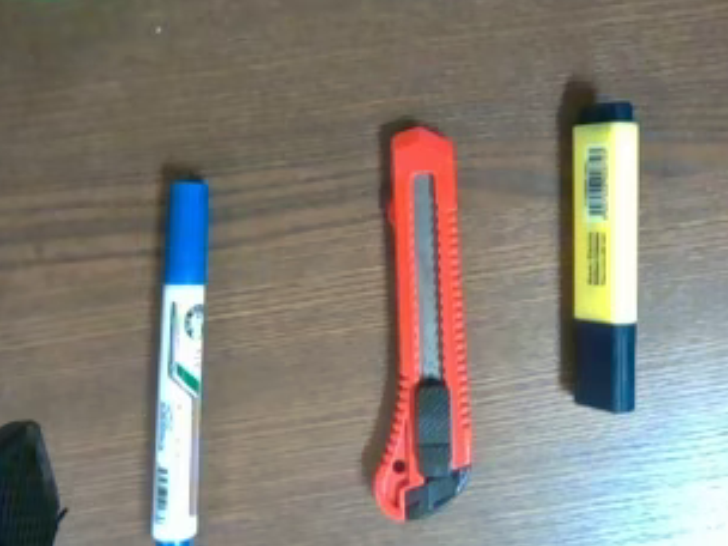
Is the yellow highlighter at (607, 135) broader than 5 cm?
no
Pretend the robot grabs the yellow highlighter at (607, 135) and brings it to the red box cutter at (425, 465). Does the gripper carry it left or right in the frame?
left
If you start at the yellow highlighter at (607, 135) and move toward the red box cutter at (425, 465) in the picture, do you go down or up?
down
